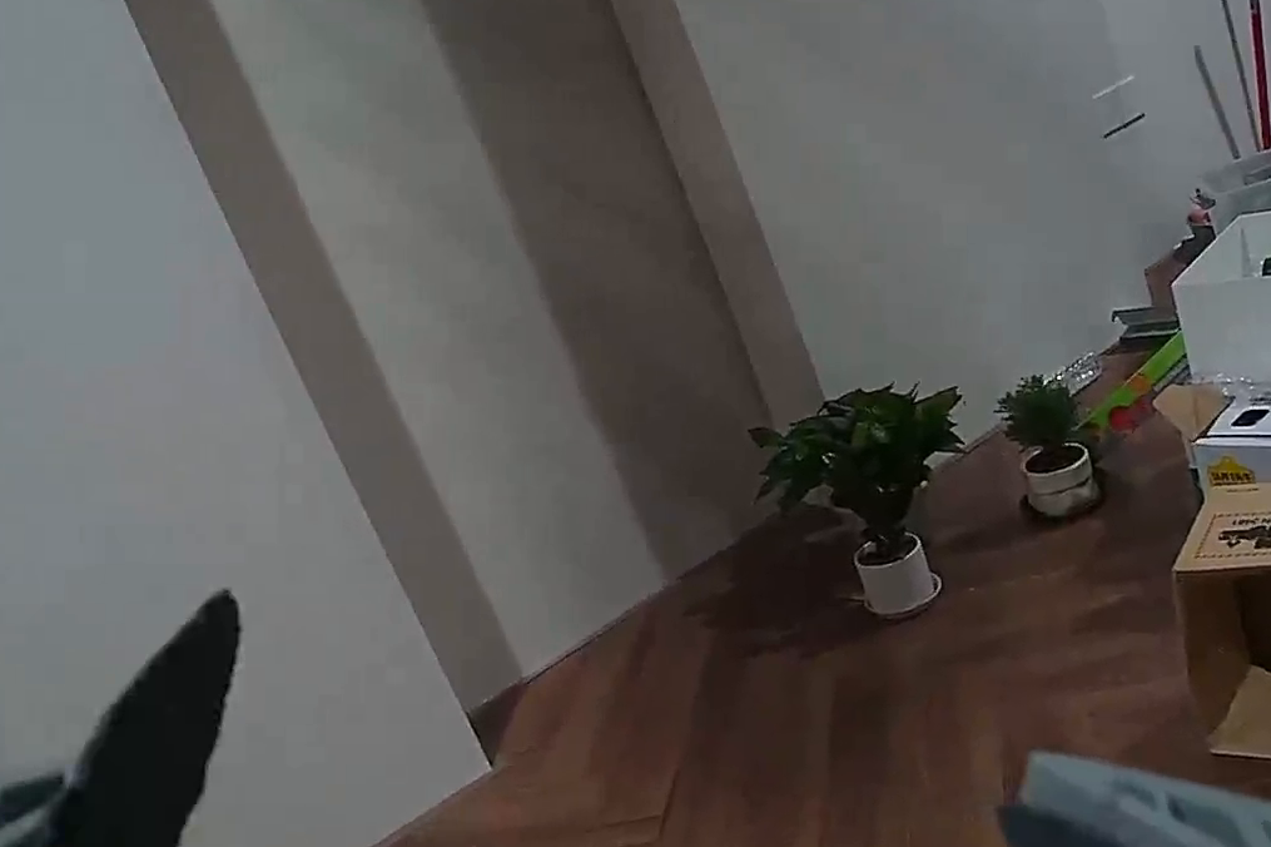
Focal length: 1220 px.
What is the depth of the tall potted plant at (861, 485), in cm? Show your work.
Real span ≈ 34.9 cm
Endpoints: (852, 391), (874, 612)
Span in the image = sqrt((874 - 852)^2 + (612 - 391)^2) = 222 px
Depth = focal length * real span / span in the image = 1220 * 34.9 / 222 = 191.8 cm
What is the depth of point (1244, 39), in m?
2.939
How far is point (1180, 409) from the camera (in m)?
1.520
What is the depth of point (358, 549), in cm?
171.6
